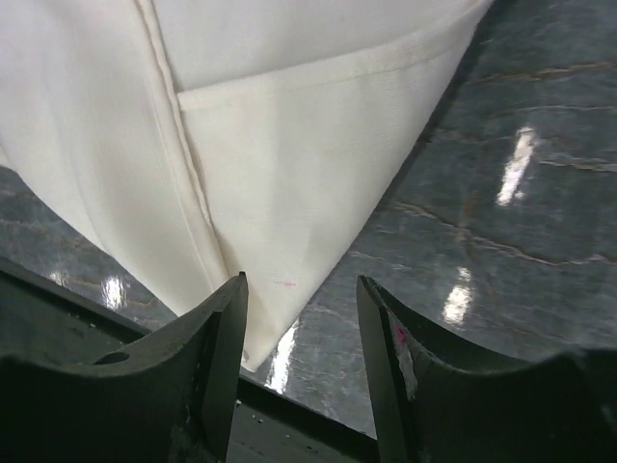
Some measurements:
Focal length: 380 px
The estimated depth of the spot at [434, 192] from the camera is 0.16 meters.
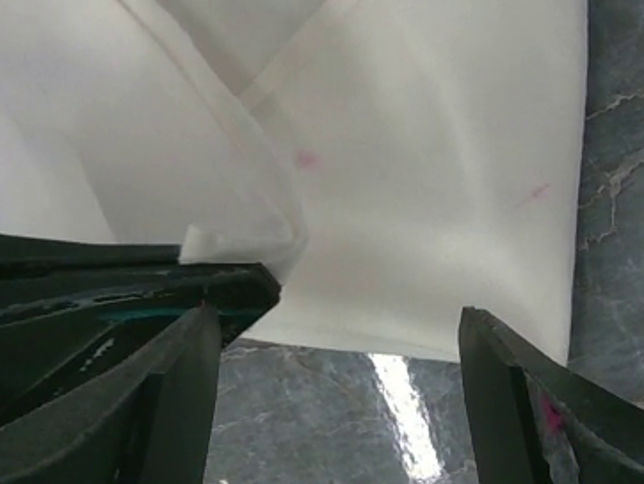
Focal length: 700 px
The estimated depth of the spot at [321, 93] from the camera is 0.27 meters.
